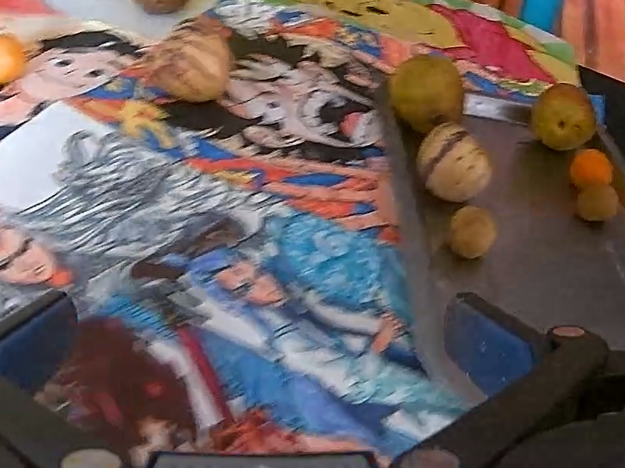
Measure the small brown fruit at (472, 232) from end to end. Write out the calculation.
Real size: about 2.9 cm
Opposite edges: (471, 259), (475, 206)
Size in pixels = sqrt((475 - 471)^2 + (259 - 206)^2) = 53 px
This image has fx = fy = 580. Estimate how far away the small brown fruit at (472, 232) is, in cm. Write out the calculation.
Distance = focal length * real size / size in pixels = 580 * 2.9 / 53 = 31.7 cm
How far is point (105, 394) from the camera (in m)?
0.191
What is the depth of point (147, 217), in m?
0.283
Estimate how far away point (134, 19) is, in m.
0.483
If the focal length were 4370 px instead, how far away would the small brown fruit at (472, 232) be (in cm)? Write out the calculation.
Distance = focal length * real size / size in pixels = 4370 * 2.9 / 53 = 239.1 cm
